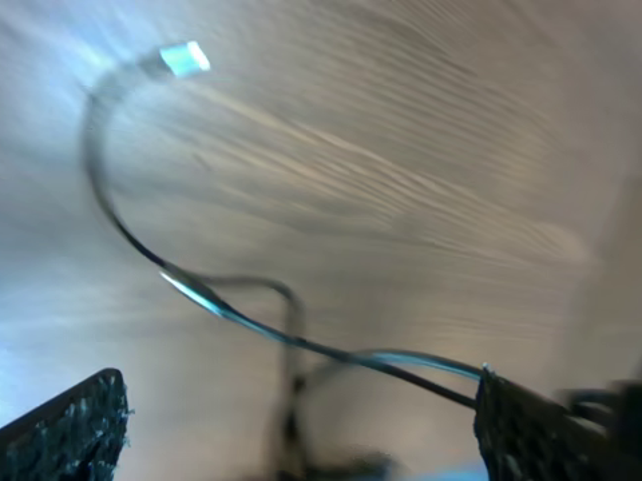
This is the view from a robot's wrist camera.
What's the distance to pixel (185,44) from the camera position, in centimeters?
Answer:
Its depth is about 29.9 centimeters.
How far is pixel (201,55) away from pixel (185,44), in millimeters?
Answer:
Roughly 13 millimeters.
